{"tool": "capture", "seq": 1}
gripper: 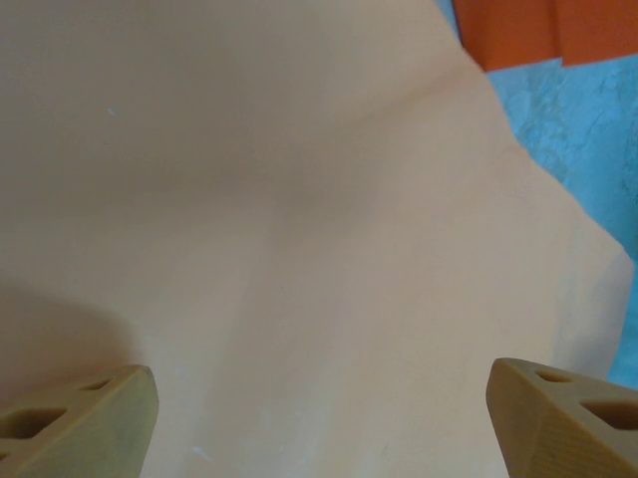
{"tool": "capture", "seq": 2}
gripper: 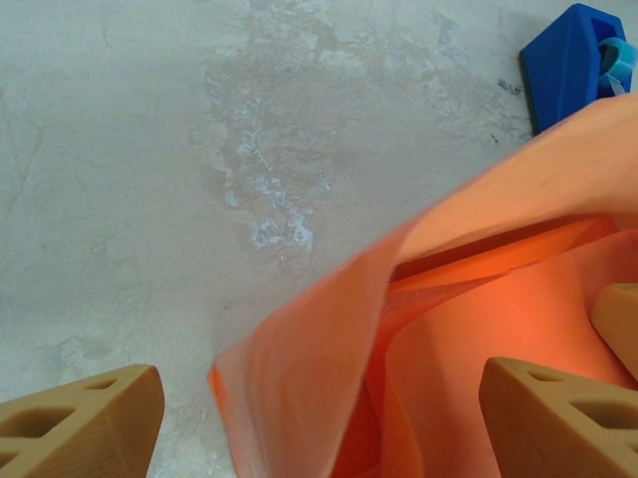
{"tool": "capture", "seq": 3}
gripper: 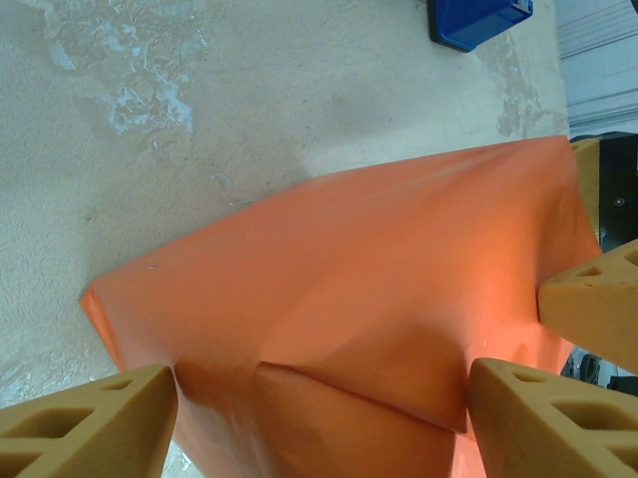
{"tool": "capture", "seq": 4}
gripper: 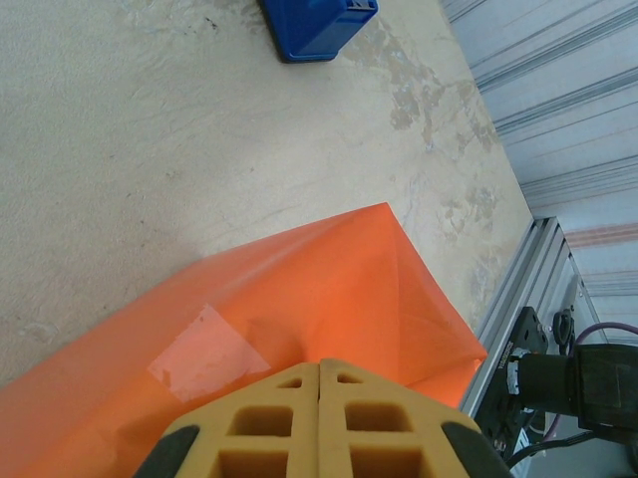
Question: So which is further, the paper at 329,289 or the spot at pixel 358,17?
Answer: The spot at pixel 358,17 lies farther out.

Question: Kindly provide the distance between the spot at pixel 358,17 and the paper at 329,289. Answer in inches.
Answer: Around 9.9 inches.

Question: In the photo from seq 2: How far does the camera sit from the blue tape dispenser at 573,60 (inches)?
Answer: Maybe 13.7 inches.

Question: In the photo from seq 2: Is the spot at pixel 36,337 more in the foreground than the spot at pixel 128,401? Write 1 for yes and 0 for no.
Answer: 0

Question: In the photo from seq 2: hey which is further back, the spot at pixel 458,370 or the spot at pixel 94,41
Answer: The spot at pixel 94,41 is more distant.

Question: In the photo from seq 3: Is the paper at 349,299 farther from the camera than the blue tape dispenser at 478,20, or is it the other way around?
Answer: Probably the blue tape dispenser.

